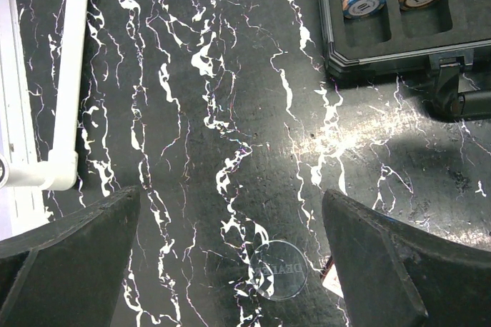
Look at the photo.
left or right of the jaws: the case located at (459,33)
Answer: right
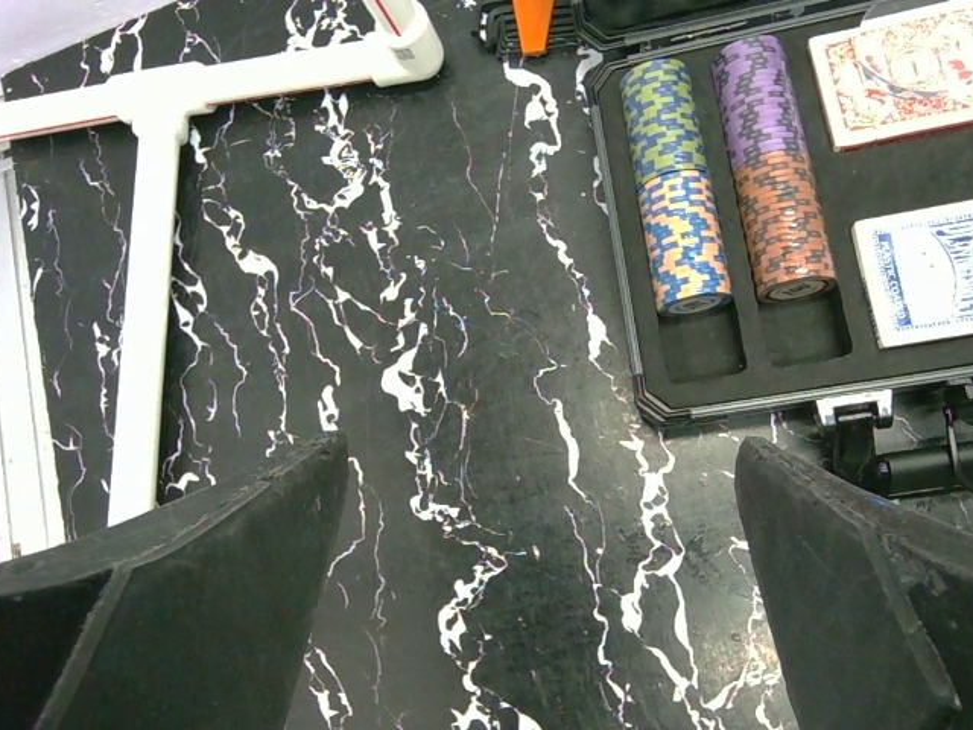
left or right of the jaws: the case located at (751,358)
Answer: right
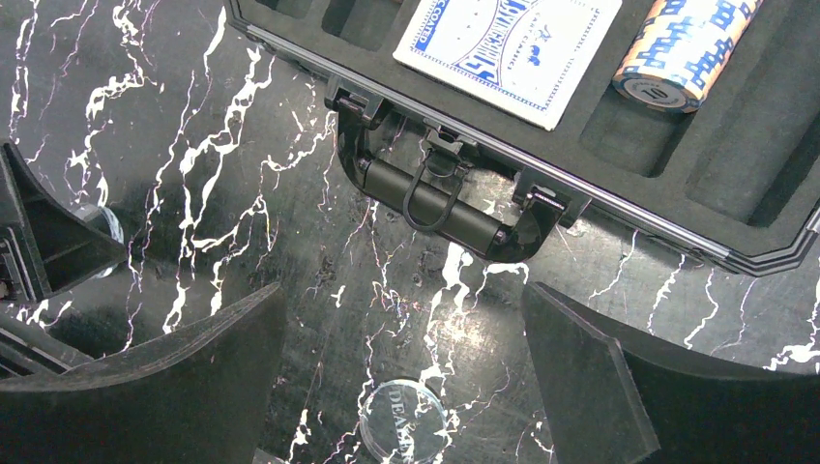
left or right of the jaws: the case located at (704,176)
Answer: right
